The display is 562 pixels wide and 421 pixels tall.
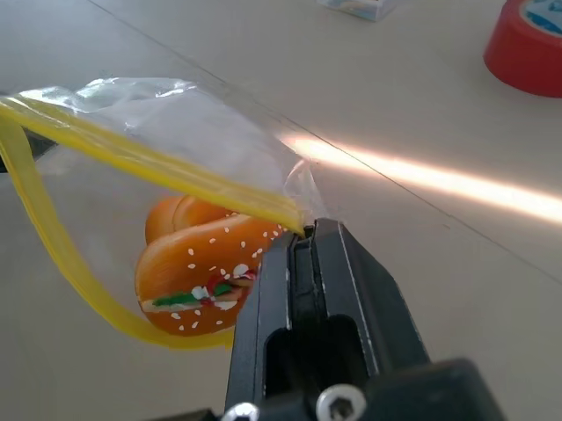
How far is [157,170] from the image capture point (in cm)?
10.0

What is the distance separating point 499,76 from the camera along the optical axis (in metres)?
0.329

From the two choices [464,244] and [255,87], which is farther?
[255,87]

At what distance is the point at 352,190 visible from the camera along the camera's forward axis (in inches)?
10.25

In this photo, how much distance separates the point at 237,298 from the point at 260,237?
0.025m

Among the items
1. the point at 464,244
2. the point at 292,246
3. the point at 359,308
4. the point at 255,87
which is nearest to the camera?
the point at 359,308

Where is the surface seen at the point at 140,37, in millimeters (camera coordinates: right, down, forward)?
(-162, -200, 395)

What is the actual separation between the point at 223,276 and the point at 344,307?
2.85 inches

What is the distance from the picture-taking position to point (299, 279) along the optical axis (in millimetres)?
74

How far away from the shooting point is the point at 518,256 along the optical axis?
0.758ft

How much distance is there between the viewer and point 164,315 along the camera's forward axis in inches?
5.21

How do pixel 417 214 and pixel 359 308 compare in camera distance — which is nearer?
pixel 359 308

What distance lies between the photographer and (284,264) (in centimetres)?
7.7

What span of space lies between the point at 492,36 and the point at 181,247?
14.65 inches

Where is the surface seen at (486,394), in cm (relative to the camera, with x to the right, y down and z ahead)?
(2.5, 2.3, 4.2)

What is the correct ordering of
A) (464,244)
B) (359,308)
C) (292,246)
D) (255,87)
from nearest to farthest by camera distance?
(359,308), (292,246), (464,244), (255,87)

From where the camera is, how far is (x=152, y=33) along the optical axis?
396 millimetres

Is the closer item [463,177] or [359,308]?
[359,308]

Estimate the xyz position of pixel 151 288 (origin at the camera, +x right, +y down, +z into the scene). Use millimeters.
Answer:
(-48, 29, 129)

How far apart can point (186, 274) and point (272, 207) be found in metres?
0.039

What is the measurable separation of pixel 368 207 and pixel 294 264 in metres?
0.185

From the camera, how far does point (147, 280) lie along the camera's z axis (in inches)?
5.10
